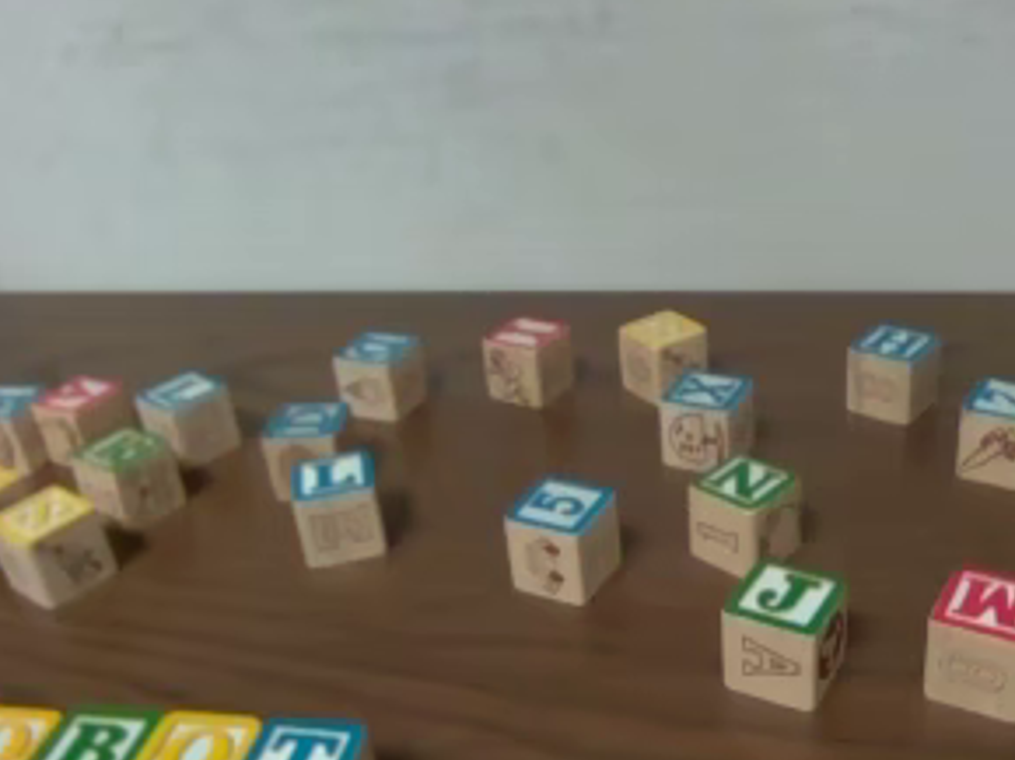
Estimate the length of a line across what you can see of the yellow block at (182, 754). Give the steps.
Physical size ≈ 3.0 cm
Edges: (141, 754), (246, 754)
Size in pixels = 246 − 141 = 105 px
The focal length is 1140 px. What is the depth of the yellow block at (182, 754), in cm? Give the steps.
Distance from the camera = focal length × physical size ÷ size in pixels = 1140 × 3.0 ÷ 105 = 32.6 cm
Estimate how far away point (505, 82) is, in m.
0.592
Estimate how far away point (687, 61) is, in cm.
56.9
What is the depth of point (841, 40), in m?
0.553
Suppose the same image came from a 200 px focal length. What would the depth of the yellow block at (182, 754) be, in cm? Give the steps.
Distance from the camera = focal length × physical size ÷ size in pixels = 200 × 3.0 ÷ 105 = 5.7 cm
